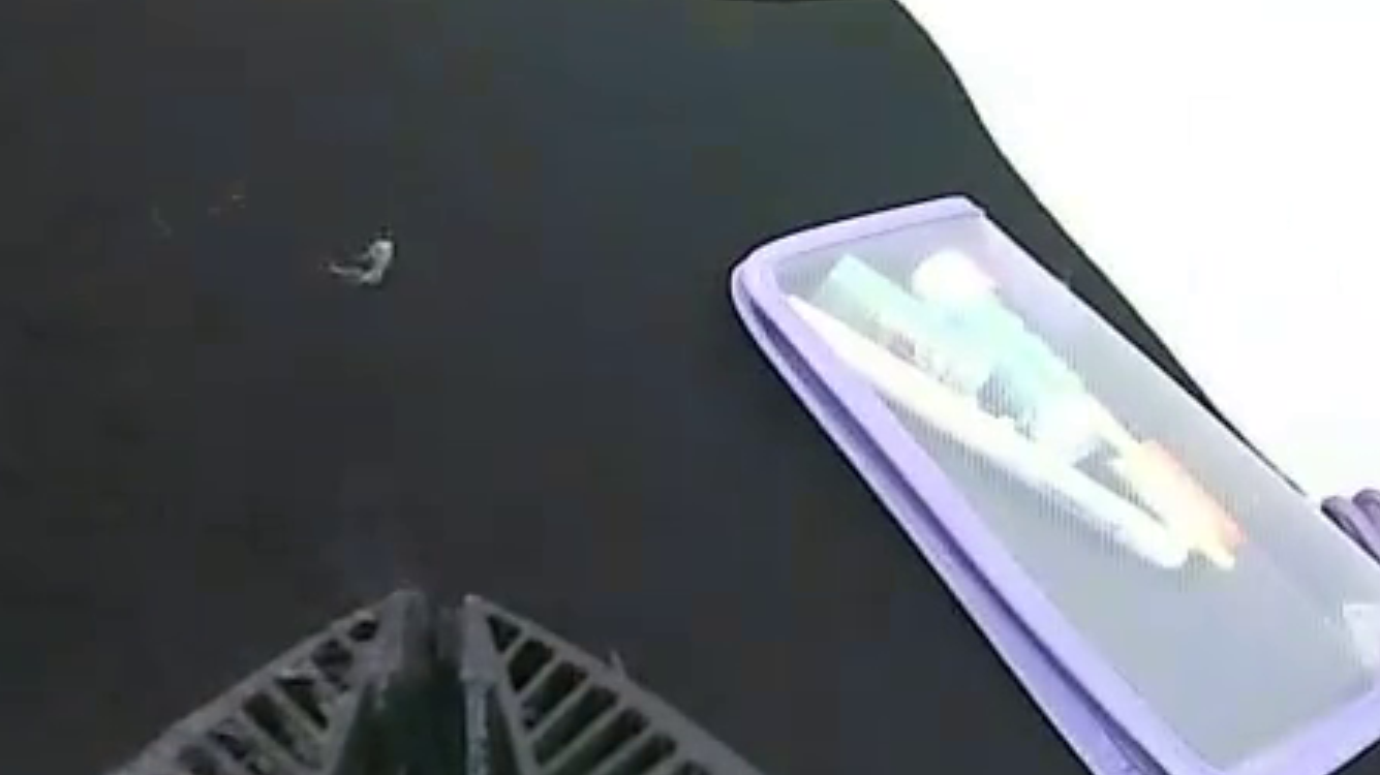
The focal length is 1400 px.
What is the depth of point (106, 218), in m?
0.349
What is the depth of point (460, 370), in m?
0.356
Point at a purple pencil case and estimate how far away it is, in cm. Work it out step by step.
Position in the image: (1071, 491)
Opposite edges: (758, 252), (1347, 761)
Apparent span = √((1347 − 758)² + (761 − 252)²) = 778 px
Actual span ≈ 20.5 cm
Distance from the camera = focal length × actual span / apparent span = 1400 × 20.5 / 778 = 36.9 cm
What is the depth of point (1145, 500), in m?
0.411
